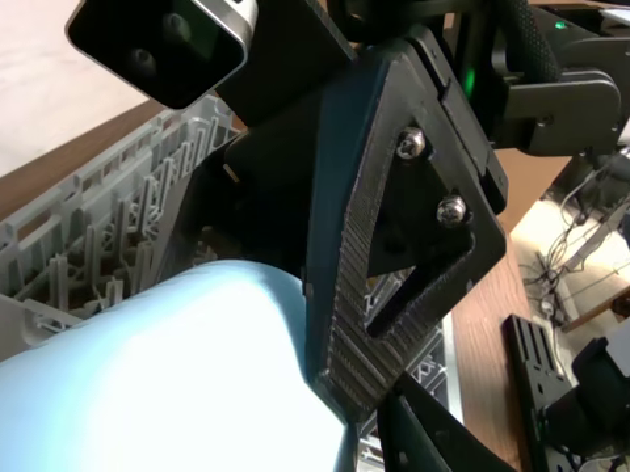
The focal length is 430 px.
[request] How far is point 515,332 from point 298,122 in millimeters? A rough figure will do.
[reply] ~624 millimetres
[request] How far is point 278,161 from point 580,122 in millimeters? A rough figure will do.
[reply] ~141 millimetres
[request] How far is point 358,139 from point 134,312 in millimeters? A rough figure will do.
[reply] ~56 millimetres
